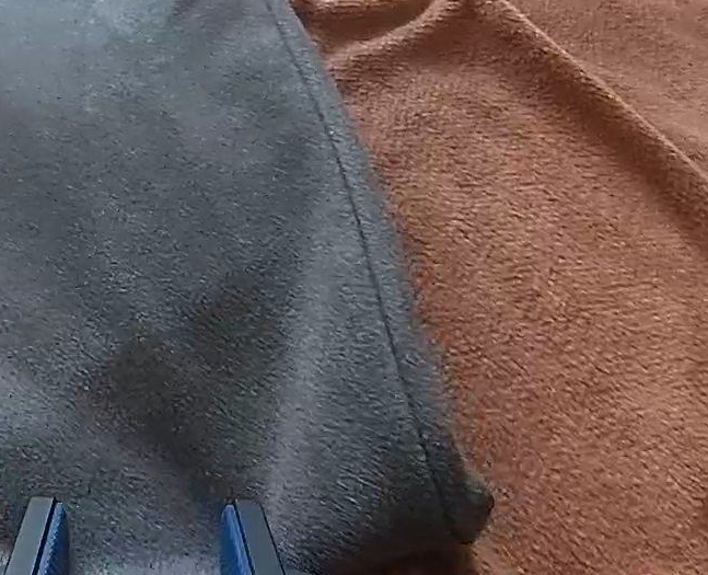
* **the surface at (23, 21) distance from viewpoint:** 19.7cm
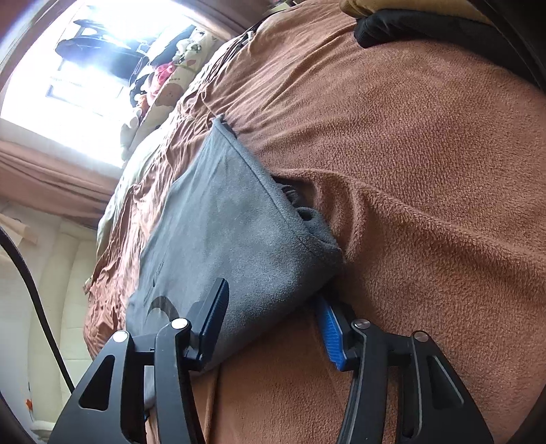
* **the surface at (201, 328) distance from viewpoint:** 8.2cm
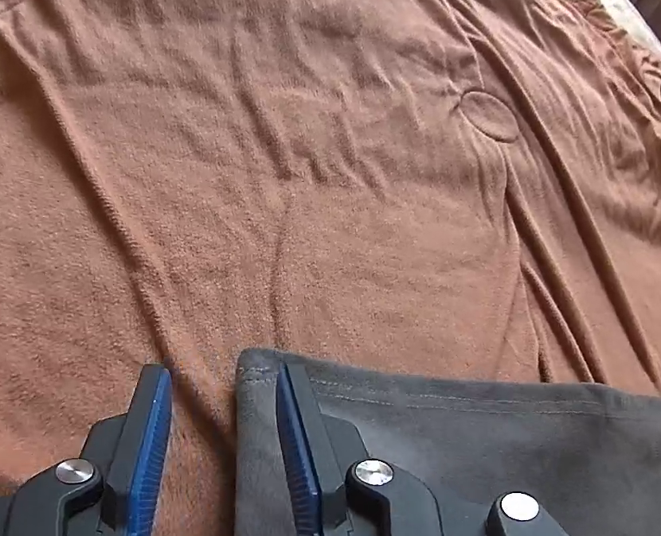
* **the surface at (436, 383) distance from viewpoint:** 24.8cm
